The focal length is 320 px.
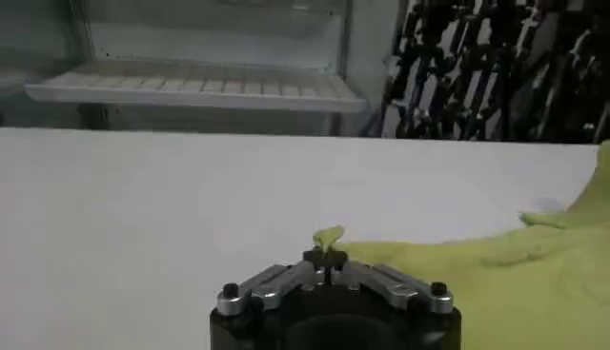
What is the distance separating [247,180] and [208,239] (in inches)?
4.27

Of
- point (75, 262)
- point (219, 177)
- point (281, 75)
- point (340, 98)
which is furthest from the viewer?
point (281, 75)

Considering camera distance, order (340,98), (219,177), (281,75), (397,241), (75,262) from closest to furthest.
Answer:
(75,262) < (397,241) < (219,177) < (340,98) < (281,75)

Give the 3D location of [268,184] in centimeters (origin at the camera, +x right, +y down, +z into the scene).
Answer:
(-4.5, 0.7, 37.4)

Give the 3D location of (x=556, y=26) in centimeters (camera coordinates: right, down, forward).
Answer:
(91.2, -55.9, 113.9)

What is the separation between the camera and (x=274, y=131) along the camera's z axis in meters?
1.279

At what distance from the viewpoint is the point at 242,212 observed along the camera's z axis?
0.324 metres

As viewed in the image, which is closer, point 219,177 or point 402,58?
point 219,177

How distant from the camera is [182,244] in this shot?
0.275m

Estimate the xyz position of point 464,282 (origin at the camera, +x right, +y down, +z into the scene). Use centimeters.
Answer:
(13.3, 8.8, 26.3)

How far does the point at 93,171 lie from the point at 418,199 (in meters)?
0.384

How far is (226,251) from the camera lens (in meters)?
0.274

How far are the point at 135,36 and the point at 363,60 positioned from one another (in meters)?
0.794

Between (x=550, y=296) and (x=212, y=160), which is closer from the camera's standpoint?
(x=550, y=296)

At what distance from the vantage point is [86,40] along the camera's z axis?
1.068 m

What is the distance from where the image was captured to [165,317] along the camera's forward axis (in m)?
0.214

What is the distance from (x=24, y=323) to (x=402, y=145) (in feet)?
1.613

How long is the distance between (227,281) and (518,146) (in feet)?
1.853

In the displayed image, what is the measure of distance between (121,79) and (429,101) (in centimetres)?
94.9

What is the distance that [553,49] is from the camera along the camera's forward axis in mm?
1152

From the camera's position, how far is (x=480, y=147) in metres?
0.542

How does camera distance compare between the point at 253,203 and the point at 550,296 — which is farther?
the point at 253,203

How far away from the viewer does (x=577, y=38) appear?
1.109 meters
